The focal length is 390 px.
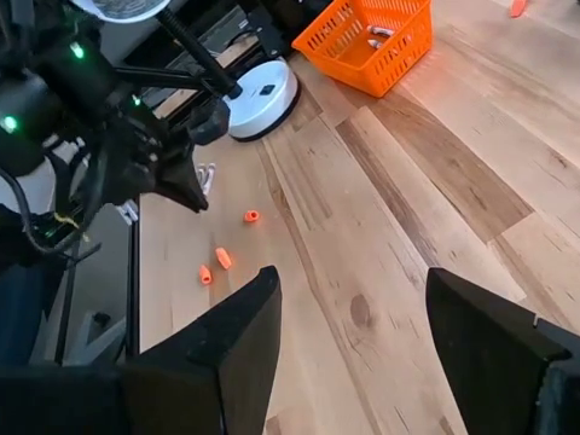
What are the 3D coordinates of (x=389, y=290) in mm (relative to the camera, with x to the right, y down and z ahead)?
(81, 59, 310)

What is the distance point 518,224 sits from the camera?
27.5cm

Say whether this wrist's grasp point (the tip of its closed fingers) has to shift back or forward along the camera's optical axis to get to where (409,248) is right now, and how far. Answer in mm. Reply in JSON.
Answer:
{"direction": "forward", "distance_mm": 211}

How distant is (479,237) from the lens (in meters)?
0.29

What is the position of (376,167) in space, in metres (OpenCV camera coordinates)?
(0.087, -0.050, 0.386)

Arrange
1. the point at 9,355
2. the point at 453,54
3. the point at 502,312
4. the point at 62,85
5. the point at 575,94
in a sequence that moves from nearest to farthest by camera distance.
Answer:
the point at 502,312
the point at 575,94
the point at 62,85
the point at 453,54
the point at 9,355

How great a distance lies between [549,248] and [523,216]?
3.1cm

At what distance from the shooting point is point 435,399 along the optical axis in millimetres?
251

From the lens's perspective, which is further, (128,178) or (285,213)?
(285,213)

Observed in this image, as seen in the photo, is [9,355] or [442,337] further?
[9,355]

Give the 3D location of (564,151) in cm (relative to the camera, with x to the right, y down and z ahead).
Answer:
(21.2, -5.1, 28.2)

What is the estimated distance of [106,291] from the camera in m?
2.15

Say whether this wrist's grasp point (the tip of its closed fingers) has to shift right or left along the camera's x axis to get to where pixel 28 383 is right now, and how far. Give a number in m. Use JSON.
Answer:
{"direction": "left", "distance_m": 0.043}

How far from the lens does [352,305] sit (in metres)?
0.32

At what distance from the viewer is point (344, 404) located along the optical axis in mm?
285

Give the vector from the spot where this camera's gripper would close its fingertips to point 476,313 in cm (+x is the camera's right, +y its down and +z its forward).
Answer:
(1.7, 0.1, -3.3)

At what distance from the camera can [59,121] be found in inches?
13.44

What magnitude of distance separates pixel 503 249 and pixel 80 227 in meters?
0.34

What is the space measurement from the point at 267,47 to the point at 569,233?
0.49 m

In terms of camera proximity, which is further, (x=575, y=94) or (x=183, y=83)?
(x=183, y=83)

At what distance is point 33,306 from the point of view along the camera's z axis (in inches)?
58.24

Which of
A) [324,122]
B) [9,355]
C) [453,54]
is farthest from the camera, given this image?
[9,355]

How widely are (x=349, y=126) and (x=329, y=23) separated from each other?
0.16 m

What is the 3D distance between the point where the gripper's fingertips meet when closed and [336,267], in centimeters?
24.7

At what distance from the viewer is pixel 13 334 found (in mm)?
1367

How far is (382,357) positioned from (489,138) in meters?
0.21
